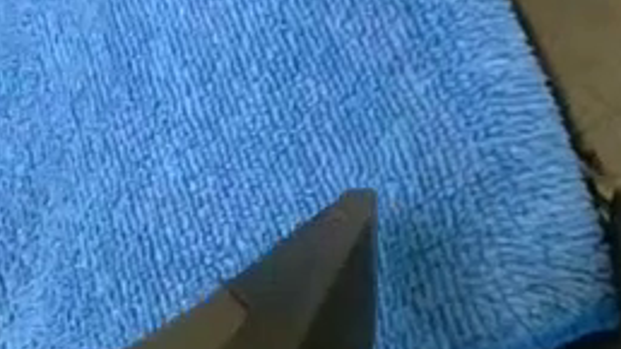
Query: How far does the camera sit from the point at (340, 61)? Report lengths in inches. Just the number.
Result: 4.9
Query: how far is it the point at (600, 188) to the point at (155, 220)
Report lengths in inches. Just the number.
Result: 3.0
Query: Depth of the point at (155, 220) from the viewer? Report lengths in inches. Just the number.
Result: 5.6
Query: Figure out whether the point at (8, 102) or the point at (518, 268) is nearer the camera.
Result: point at (518, 268)
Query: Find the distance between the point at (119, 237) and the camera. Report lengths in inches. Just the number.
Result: 5.7
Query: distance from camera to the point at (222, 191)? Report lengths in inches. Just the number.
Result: 5.3
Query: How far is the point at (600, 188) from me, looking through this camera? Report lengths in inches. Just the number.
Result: 4.1
